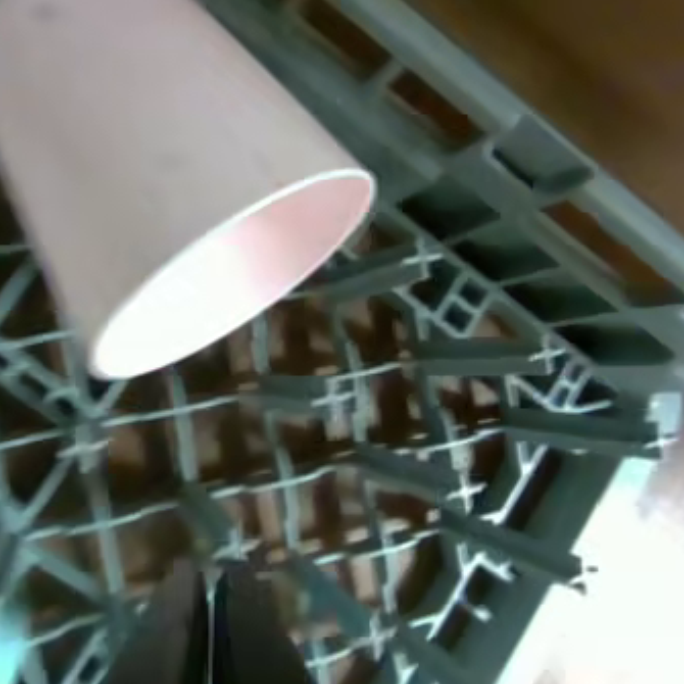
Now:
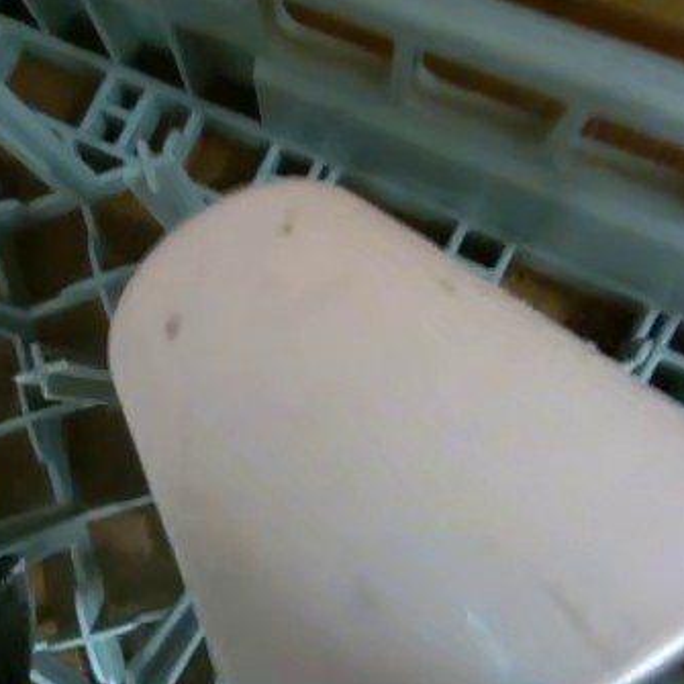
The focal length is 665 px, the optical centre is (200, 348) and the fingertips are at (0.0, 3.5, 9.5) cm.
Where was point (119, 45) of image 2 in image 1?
out of view
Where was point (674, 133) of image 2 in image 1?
[353, 14]
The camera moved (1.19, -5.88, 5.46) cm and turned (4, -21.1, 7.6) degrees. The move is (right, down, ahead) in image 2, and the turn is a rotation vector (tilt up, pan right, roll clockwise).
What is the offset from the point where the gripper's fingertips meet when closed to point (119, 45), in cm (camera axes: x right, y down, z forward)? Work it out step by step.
In image 1: out of view, so can't triangulate
Depth by eye ≈ 22.8 cm
Right of the camera = (x - centre x) · depth / focal length = (119 - 200) · 22.8 / 665 = -2.8 cm
Down from the camera = (y - centre y) · depth / focal length = (45 - 348) · 22.8 / 665 = -10.4 cm
Offset = (right, down, depth) - fingertips = (-2.8, -10.4, 22.8) - (0.0, 3.5, 9.5) = (-2.8, -13.9, 13.3) cm
Between the fingers? no
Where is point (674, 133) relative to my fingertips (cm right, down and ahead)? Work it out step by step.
In image 1: (353, 14)
Lens distortion: small
With the camera's turn undone = (353, 14) rotated by (-4, 21.1, -7.6) degrees = (584, -13)
Shift in y = -13 - 133 = -146 px
Pixels from centre = -13 - 348 = -361 px
Depth = (focal length · move down - pixels from centre · move ahead) / shift = (665 · (-5.88) - (-361) · 5.46) / (-146) = (-3910.2 - (-1971.06)) / (-146) = -1939.14 / (-146) = 13.3 cm
Right of the camera ≈ 9.6 cm
Down from the camera ≈ -4.4 cm
Offset = (right, down, depth) - fingertips = (9.6, -4.4, 13.3) - (0.0, 3.5, 9.5) = (9.6, -7.9, 3.8) cm
Between the fingers? no
